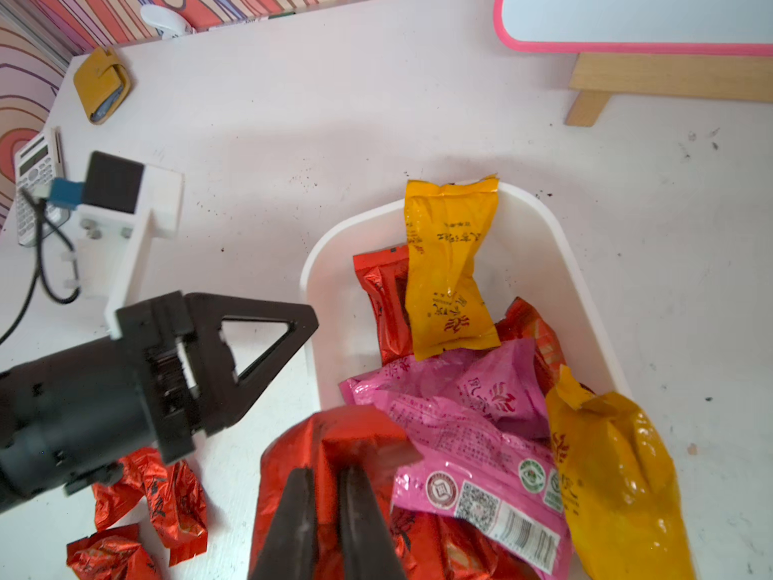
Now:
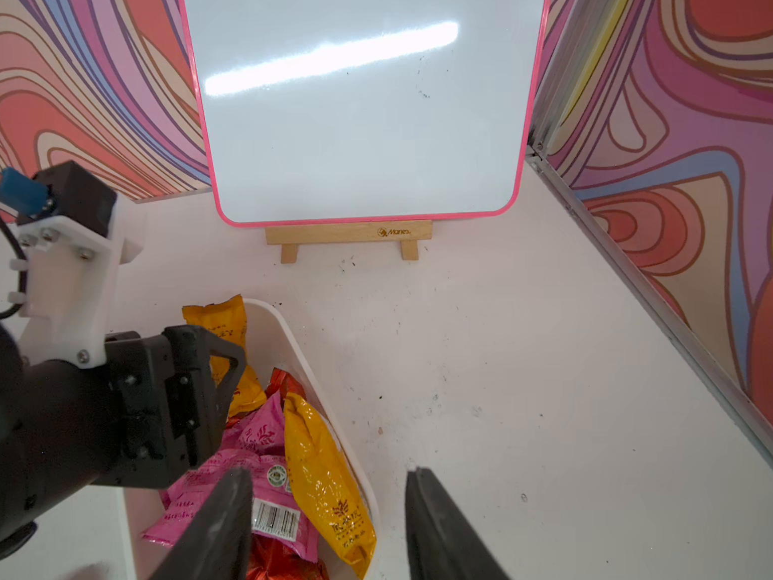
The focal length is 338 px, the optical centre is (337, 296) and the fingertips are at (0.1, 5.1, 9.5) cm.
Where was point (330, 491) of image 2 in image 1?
[652, 570]
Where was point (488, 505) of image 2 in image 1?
out of view
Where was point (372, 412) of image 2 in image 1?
[685, 415]
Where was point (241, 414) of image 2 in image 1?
[460, 350]
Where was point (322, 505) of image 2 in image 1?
out of view
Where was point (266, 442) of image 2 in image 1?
[503, 408]
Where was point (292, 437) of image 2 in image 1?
[614, 465]
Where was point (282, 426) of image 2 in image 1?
[528, 393]
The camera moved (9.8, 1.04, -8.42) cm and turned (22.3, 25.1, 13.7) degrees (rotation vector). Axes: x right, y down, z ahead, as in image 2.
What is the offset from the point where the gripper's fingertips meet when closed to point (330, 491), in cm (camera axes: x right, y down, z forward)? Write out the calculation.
Match in image 1: (652, 570)
Lens distortion: small
Corrected for the turn = (652, 570) rotated by (-22.3, -25.1, -13.7) degrees = (574, 637)
Parallax in x = 574 - 330 = 244 px
Pixels from centre = 574 - 337 = 237 px
Depth = (focal length * move right - pixels from centre * move ahead) / parallax = (338 * 9.8 - 237 * (-8.42)) / 244 = (3312.4 - (-1995.54)) / 244 = 5307.94 / 244 = 21.8 cm
Right of the camera: about -0.4 cm
Down from the camera: about 11.7 cm
From the fingertips = (right, down, depth) - fingertips = (-0.4, 11.7, 21.8) - (0.1, 5.1, 9.5) = (-0.5, 6.6, 12.3) cm
If I closed now, would that point be between the fingertips? no
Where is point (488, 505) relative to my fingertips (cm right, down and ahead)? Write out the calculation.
Match in image 1: out of view, so can't triangulate
Estimated depth: about 28.8 cm
Right of the camera: about 13.0 cm
Down from the camera: about 16.7 cm
From the fingertips = (right, down, depth) - fingertips = (13.0, 16.7, 28.8) - (0.1, 5.1, 9.5) = (12.9, 11.6, 19.3) cm
If I closed now, would that point be between the fingertips? no
